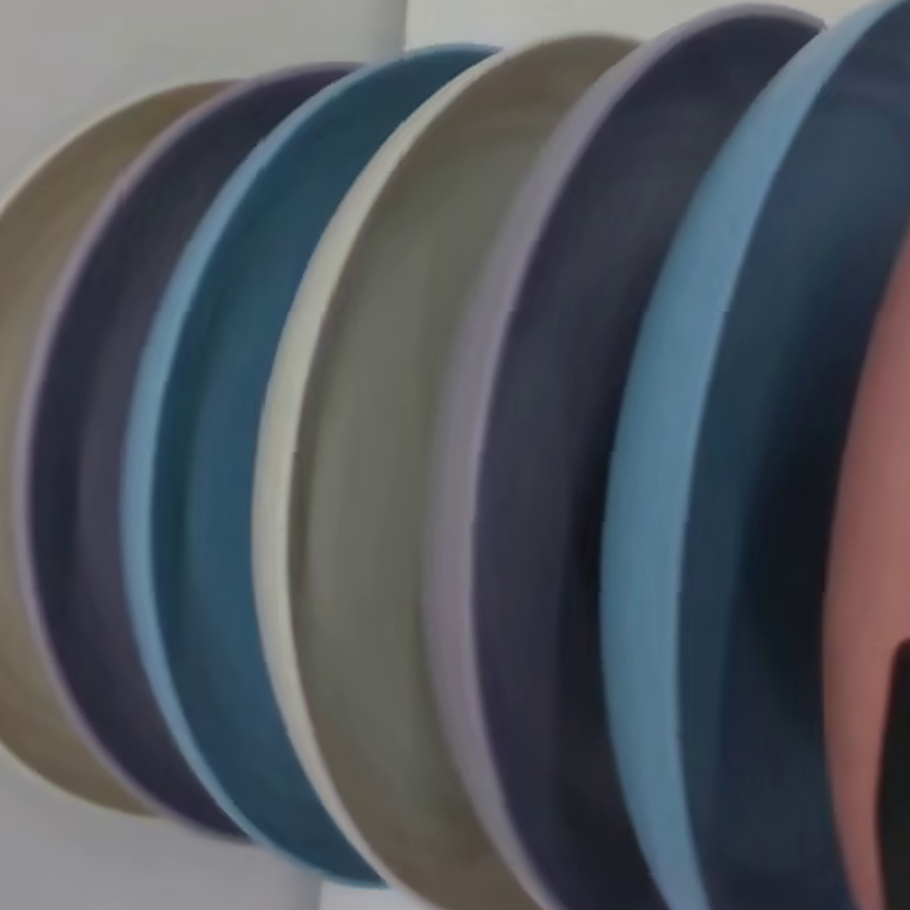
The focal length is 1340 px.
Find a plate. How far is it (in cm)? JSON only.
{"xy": [540, 360], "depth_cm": 21.0}
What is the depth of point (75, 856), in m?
0.402
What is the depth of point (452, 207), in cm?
24.7
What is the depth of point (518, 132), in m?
0.255
